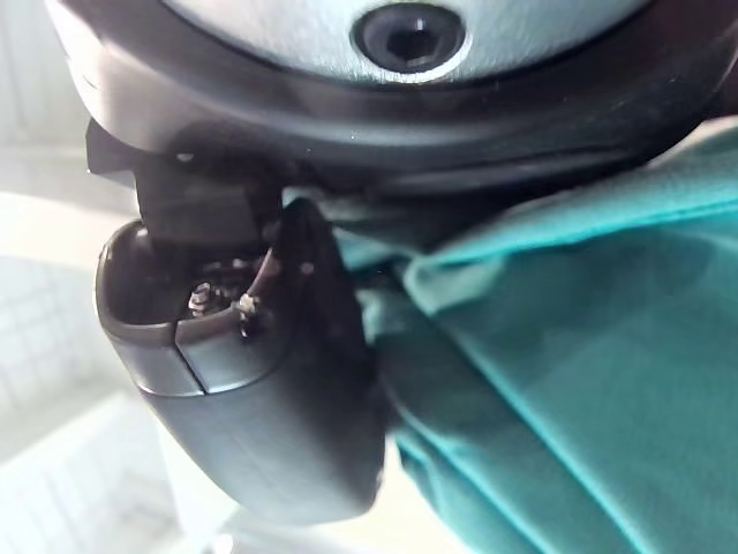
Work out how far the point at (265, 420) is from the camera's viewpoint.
6.4 cm.
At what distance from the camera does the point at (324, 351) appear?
6.8 cm.
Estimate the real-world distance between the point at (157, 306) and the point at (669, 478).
9.9 cm.
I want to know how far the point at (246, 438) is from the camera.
6.6 cm.
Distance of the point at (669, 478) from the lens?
6.5 cm.
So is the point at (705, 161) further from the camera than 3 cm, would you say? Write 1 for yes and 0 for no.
1
